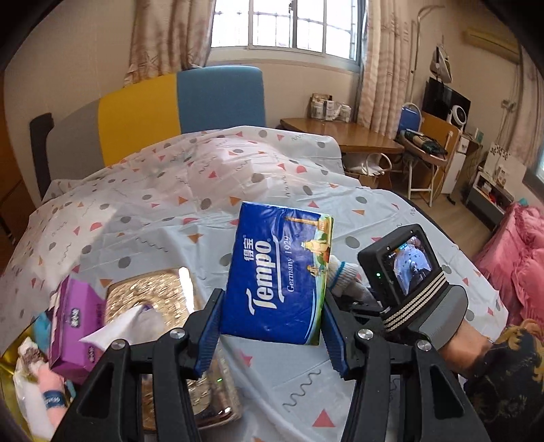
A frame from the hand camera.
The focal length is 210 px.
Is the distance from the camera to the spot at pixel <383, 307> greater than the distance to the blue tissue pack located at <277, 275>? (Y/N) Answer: Y.
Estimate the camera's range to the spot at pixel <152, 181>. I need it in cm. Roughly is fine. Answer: Estimated at 60 centimetres.
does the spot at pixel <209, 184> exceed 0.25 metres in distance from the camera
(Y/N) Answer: Y.
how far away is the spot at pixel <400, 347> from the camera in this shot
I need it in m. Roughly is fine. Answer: Somewhere near 0.07 metres.
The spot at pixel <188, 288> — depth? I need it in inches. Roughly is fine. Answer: Around 8 inches.
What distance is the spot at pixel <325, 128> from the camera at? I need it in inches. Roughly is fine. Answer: The depth is 39 inches.
